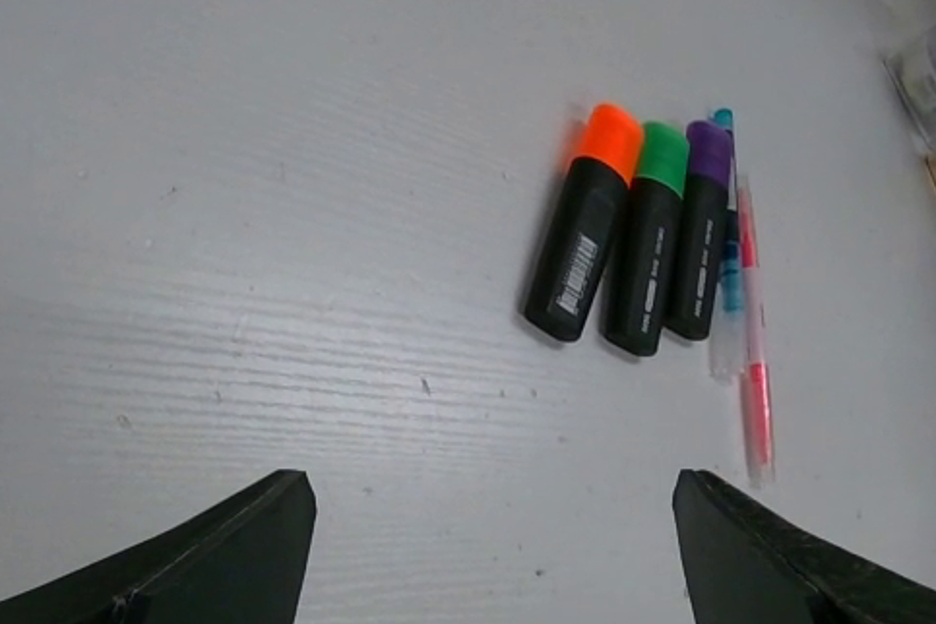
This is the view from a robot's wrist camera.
gripper tip distance to the thin pink pen seen at (752, 363) - 226 millimeters
the orange-capped highlighter seen at (586, 221) offset from gripper (L/R) - right: 31 millimeters
gripper nearer the green-capped highlighter seen at (652, 237) vs the purple-capped highlighter seen at (700, 227) - the green-capped highlighter
gripper advance to level with the orange-capped highlighter seen at (586, 221) - 148 millimeters
